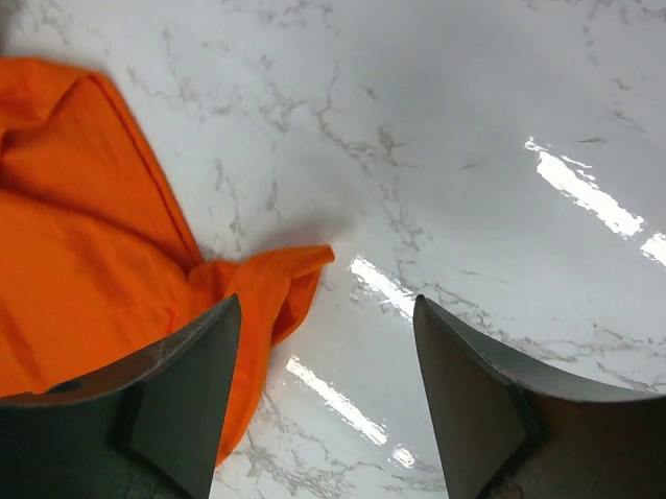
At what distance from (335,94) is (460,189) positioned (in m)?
0.072

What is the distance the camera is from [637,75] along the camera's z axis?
15.1 centimetres

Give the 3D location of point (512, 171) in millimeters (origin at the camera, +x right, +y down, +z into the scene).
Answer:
(76, -33, 174)

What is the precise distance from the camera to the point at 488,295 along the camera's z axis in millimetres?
192

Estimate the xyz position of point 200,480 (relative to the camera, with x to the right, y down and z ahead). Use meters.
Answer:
(-0.034, 0.059, 0.103)

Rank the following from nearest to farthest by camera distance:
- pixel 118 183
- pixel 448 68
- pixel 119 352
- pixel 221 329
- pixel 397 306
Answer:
pixel 221 329 < pixel 448 68 < pixel 397 306 < pixel 118 183 < pixel 119 352

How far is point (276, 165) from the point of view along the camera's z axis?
0.685ft

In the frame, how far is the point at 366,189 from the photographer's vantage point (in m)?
0.197

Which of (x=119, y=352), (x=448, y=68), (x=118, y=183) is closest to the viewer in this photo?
(x=448, y=68)

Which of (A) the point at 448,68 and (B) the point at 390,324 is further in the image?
(B) the point at 390,324

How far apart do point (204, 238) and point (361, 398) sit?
0.129 meters

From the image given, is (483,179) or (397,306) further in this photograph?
(397,306)

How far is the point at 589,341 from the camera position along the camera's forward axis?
18.3 cm

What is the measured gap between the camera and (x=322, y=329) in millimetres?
228

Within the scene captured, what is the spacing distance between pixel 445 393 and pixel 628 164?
0.123 m

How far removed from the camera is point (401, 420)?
22.8 cm

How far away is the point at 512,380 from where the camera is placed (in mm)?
74

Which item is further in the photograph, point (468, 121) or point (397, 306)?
point (397, 306)

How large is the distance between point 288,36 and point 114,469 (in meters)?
0.183

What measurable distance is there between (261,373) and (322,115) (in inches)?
5.71

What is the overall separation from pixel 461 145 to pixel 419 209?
0.111 feet

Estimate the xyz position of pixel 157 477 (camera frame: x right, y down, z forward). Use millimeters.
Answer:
(-34, 44, 77)

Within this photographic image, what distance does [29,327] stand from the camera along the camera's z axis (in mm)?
313
